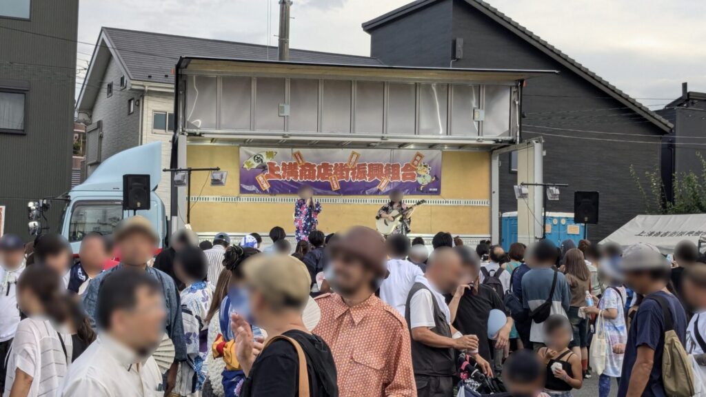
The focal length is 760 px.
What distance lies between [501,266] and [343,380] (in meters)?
8.05

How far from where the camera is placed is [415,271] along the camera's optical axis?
23.5 feet

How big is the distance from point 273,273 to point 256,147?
607 inches

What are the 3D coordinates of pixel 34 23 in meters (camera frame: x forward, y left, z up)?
(25.83, 10.82, 5.94)

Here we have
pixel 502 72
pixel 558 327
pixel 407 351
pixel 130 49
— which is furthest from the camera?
pixel 130 49

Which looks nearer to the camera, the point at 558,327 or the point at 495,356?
the point at 558,327

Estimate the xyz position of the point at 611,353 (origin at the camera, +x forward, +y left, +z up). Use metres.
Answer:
(8.63, -2.93, -1.77)

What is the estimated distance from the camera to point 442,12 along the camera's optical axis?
31797mm

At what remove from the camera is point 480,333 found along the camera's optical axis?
671 centimetres

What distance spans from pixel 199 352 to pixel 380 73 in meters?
12.8

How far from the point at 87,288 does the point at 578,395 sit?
7.27 metres

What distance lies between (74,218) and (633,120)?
2453 centimetres

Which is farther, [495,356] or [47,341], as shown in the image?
[495,356]

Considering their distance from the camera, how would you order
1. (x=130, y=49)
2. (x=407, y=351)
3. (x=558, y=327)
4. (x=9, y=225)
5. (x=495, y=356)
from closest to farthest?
(x=407, y=351)
(x=558, y=327)
(x=495, y=356)
(x=9, y=225)
(x=130, y=49)

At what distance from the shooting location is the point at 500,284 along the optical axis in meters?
9.20

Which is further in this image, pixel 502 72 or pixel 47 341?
pixel 502 72

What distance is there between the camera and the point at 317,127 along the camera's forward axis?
17.6 meters

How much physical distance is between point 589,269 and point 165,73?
2182 centimetres

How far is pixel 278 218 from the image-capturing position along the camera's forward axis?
18.2 m

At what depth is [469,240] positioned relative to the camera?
62.7 feet

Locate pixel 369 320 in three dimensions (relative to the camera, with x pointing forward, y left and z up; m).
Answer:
(3.80, -0.08, -0.61)

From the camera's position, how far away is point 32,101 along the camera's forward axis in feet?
84.7

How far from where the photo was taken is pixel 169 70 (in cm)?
2923
